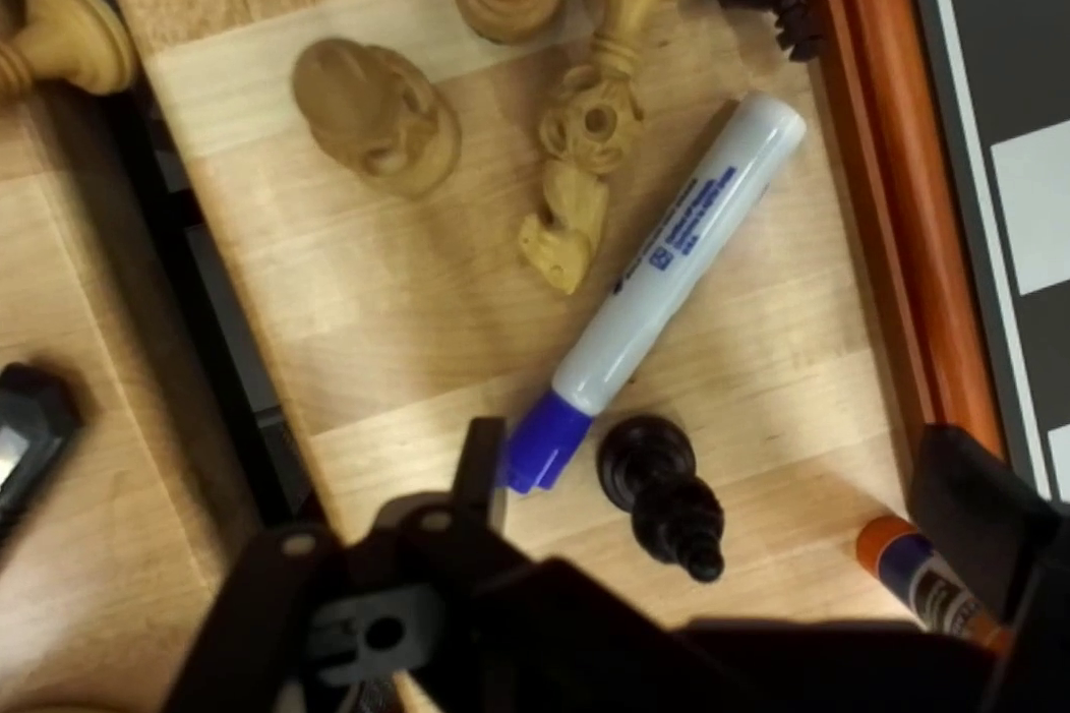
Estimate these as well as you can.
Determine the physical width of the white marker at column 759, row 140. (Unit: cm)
1.7 cm
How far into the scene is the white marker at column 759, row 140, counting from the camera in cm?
18.3 cm
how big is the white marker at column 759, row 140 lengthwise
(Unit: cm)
12.0 cm
